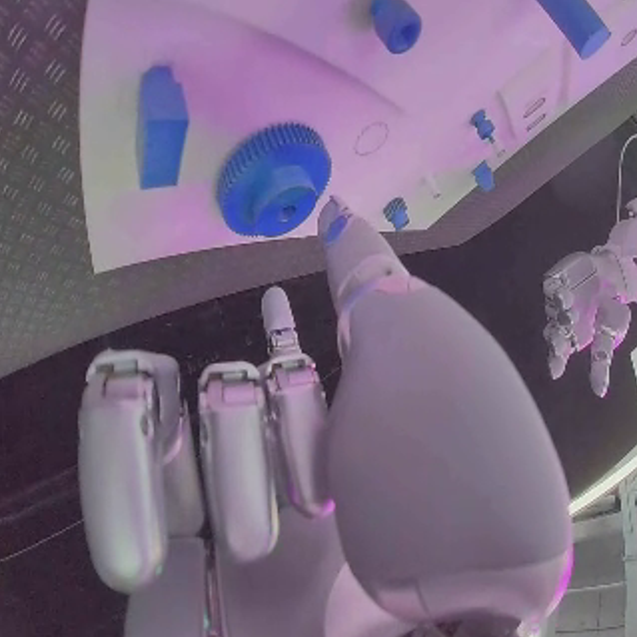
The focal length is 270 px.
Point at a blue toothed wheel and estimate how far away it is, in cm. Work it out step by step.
Position in the image: (274, 176)
Opposite edges: (274, 126), (274, 236)
Size in the image = 236 - 126 = 110 px
Physical size: about 4.6 cm
Distance = focal length * physical size / size in the image = 270 * 4.6 / 110 = 11.3 cm
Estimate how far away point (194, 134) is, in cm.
8.2
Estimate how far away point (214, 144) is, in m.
0.09
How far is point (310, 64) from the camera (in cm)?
8.4
